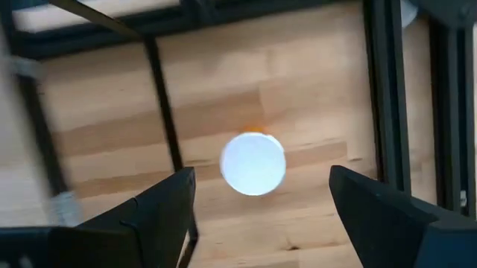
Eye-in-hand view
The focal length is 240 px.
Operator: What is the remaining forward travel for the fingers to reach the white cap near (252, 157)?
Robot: Close to 58 millimetres.
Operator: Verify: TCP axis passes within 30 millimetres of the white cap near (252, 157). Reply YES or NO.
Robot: YES.
